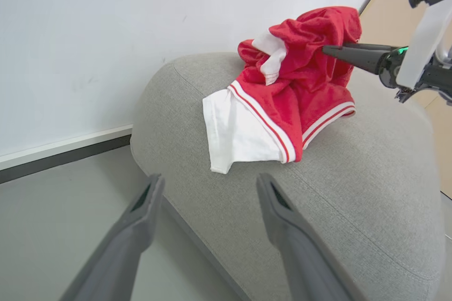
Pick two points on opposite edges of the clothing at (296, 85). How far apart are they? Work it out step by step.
True size: about 23.4 cm
Edges: (202, 102), (349, 77)
Size in the image = sqrt((349 - 202)^2 + (102 - 77)^2) = 149 px
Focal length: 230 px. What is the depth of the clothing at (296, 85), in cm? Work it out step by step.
Depth = focal length * true size / size in the image = 230 * 23.4 / 149 = 36.1 cm
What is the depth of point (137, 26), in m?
0.458
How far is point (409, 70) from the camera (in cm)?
24.6
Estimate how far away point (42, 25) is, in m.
0.349
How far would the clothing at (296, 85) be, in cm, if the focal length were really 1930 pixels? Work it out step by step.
Depth = focal length * true size / size in the image = 1930 * 23.4 / 149 = 303.1 cm
